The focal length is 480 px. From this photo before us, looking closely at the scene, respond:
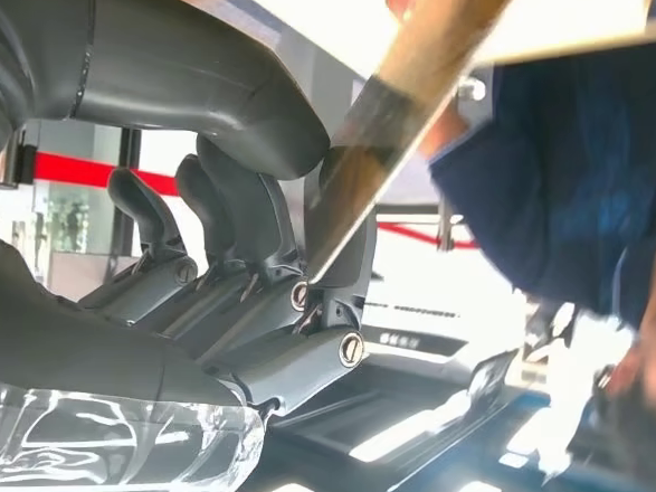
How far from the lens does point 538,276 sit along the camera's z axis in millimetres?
584

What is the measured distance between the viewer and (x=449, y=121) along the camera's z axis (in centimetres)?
59.3

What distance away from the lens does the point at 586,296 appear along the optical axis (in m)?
0.584

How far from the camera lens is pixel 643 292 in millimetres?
551

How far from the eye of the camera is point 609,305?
0.573 meters

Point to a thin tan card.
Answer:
(403,106)

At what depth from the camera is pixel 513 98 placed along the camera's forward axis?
0.633 m

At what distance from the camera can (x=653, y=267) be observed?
1.818 feet
